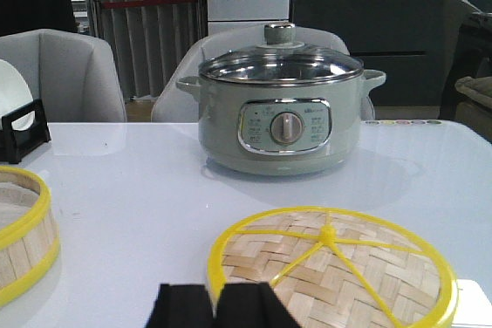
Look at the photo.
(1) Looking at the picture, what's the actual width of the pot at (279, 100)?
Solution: Best guess: 25 centimeters.
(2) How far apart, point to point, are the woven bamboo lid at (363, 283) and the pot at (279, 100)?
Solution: 27 centimeters or so.
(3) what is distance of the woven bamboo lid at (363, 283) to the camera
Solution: That's 35 centimeters.
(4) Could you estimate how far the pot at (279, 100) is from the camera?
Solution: Roughly 54 centimeters.
